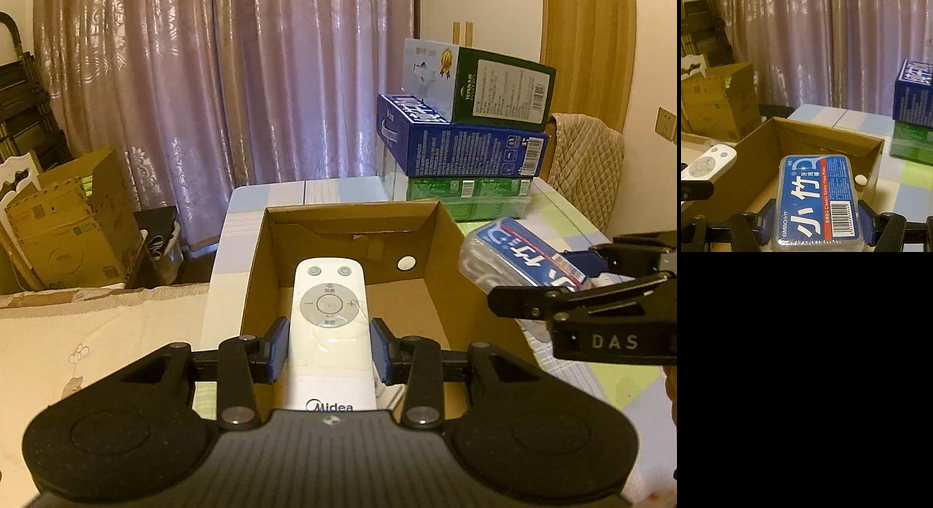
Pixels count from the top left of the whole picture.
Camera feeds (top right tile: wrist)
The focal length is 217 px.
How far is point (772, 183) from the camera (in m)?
0.443
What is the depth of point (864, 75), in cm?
138.7
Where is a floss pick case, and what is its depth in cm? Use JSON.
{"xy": [817, 201], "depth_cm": 12.5}
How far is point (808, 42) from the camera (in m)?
1.406
